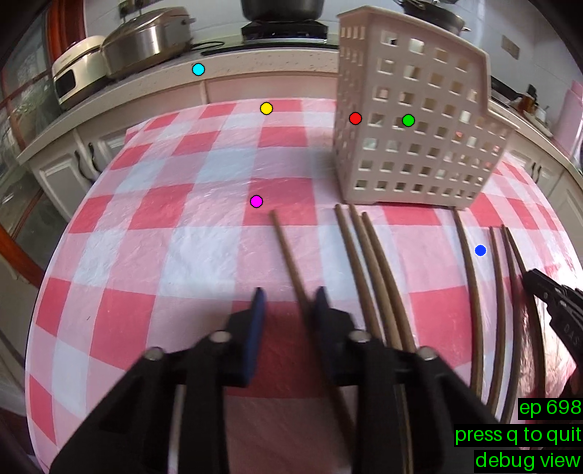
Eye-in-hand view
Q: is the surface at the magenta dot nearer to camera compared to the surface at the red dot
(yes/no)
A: No
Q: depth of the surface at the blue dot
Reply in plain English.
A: Estimated at 0.149 m.
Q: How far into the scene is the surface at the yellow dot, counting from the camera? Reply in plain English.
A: The surface at the yellow dot sits about 0.313 m away.
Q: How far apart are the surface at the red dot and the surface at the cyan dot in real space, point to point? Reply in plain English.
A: Roughly 0.322 m in a straight line.
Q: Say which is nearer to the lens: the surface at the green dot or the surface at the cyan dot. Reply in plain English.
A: It's the surface at the green dot.
